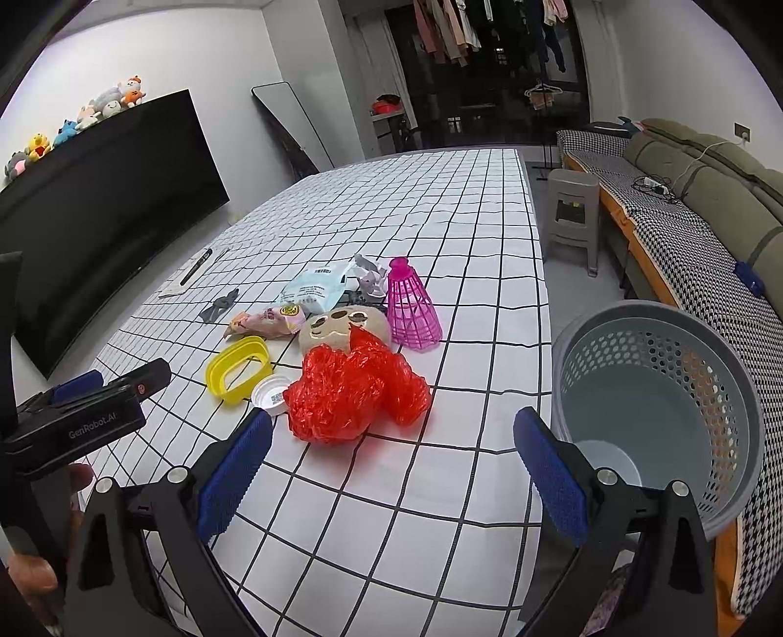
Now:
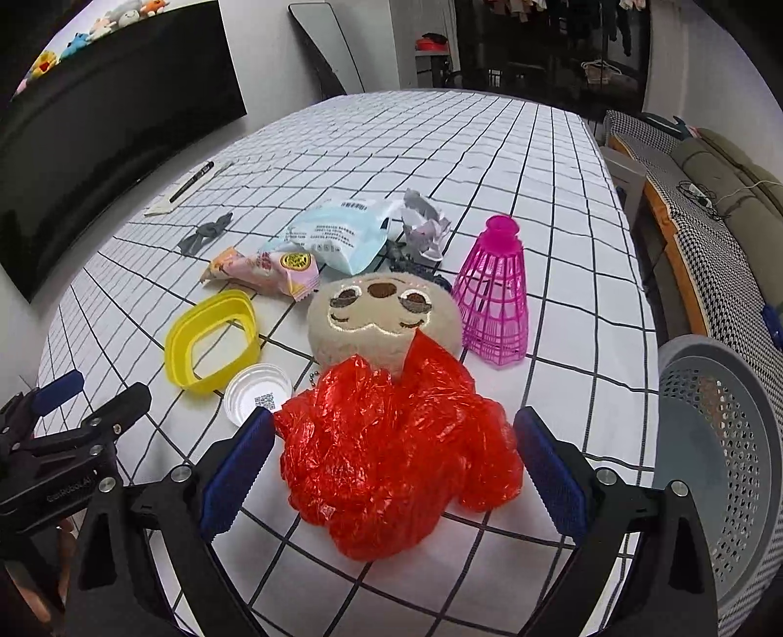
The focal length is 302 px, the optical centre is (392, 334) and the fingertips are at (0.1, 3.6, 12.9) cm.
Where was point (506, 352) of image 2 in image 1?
[423, 340]
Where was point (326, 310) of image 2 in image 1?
[308, 331]
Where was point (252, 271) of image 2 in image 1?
[261, 322]
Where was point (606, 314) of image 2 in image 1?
[506, 303]
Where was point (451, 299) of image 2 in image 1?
[382, 314]
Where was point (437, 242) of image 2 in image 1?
[378, 284]
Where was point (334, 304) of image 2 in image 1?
[313, 327]
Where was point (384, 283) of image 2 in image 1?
[340, 311]
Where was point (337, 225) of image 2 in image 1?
[313, 285]
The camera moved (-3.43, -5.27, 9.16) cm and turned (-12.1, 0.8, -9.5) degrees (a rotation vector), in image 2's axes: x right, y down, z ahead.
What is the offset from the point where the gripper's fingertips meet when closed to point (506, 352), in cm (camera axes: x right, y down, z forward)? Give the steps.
In image 1: (423, 340)
Lens distortion: small
With the camera's turn undone = (423, 340) rotated by (12.1, -0.8, 9.5) degrees = (423, 281)
Parallax in x = 423 - 506 = -83 px
Pixels from centre = 423 - 392 = 31 px
Depth = (focal length * move right - pixels from centre * move ahead) / parallax = (302 * (-3.43) - 31 * 9.16) / (-83) = (-1035.86 - 283.96) / (-83) = -1319.82 / (-83) = 15.9 cm
Right of the camera ≈ 6.3 cm
Down from the camera ≈ 1.0 cm
From the fingertips = (right, down, depth) - fingertips = (6.3, 1.0, 15.9) - (0.1, 3.6, 12.9) = (6.2, -2.6, 3.0) cm
Between the fingers? no
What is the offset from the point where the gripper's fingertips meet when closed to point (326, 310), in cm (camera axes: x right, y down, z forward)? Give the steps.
In image 1: (308, 331)
Lens distortion: small
With the camera's turn undone = (308, 331) rotated by (12.1, -0.8, 9.5) degrees = (308, 251)
Parallax in y = 251 - 310 = -59 px
Pixels from centre = 251 - 334 = -83 px
Depth = (focal length * move down - pixels from centre * move ahead) / parallax = (302 * (-5.27) - (-83) * 9.16) / (-59) = (-1591.54 - (-760.28)) / (-59) = -831.26 / (-59) = 14.1 cm
Right of the camera = (x - centre x) * depth / focal length = (326 - 392) * 14.1 / 302 = -3.1 cm
Down from the camera = (y - centre y) * depth / focal length = (310 - 334) * 14.1 / 302 = -1.1 cm
From the fingertips = (right, down, depth) - fingertips = (-3.1, -1.1, 14.1) - (0.1, 3.6, 12.9) = (-3.2, -4.7, 1.2) cm
Between the fingers? no
